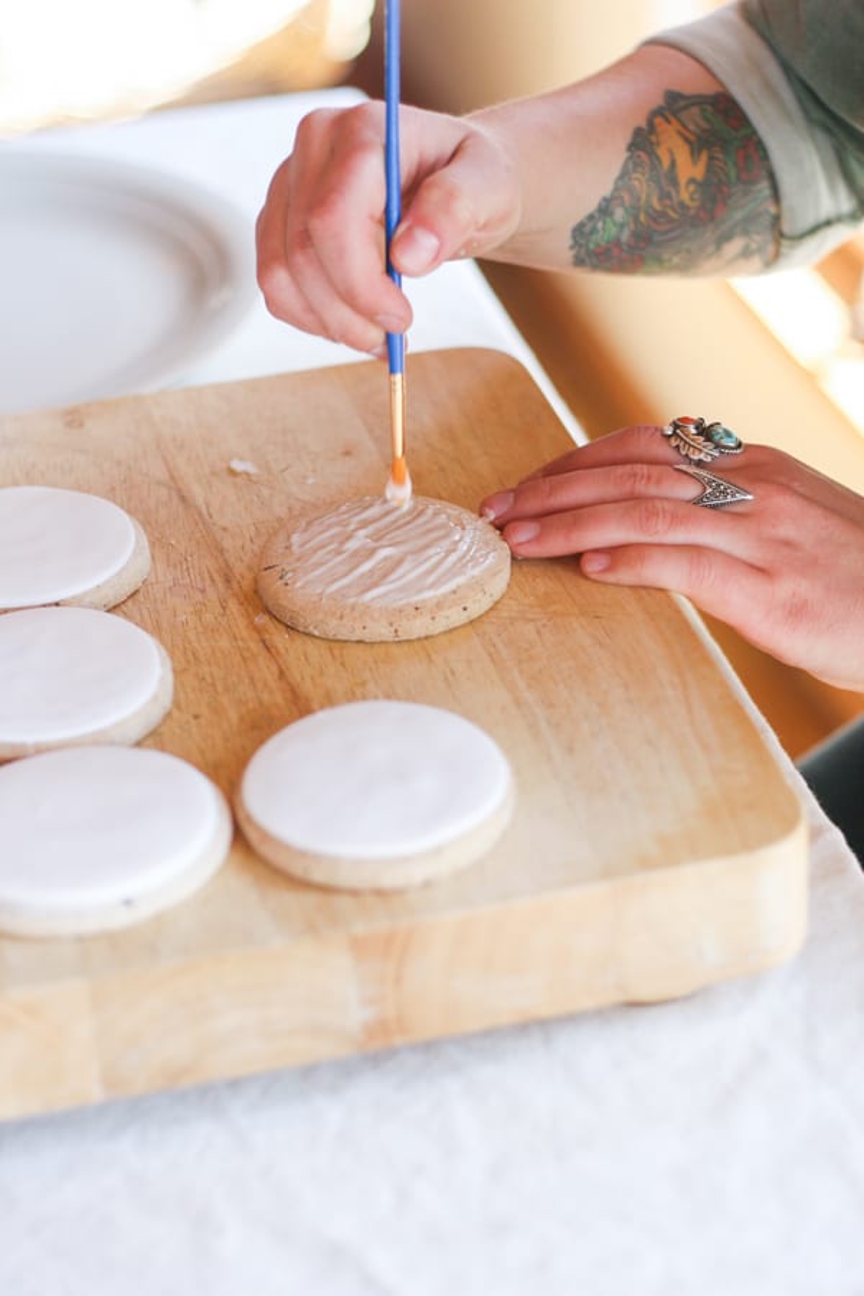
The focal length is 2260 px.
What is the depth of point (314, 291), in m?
0.600
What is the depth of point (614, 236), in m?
0.725
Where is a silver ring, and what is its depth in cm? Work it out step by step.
Pixel: (713, 488)
Edge pixels: (673, 467), (750, 498)
Size in pixels = sqrt((750 - 673)**2 + (498 - 467)**2) = 83 px
Physical size ~ 2.2 cm
Distance from the camera = focal length * physical size / size in pixels = 2260 * 2.2 / 83 = 59.9 cm
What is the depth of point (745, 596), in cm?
57.9
